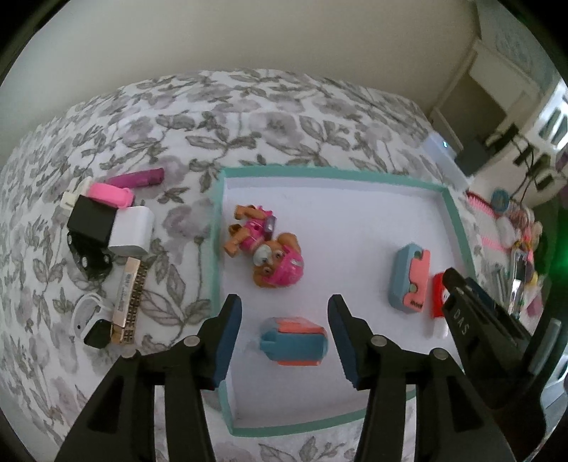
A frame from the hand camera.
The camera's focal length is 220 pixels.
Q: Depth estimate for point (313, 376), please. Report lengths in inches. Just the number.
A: 6.5
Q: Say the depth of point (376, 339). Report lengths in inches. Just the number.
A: 3.0
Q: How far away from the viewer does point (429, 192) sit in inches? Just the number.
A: 9.7
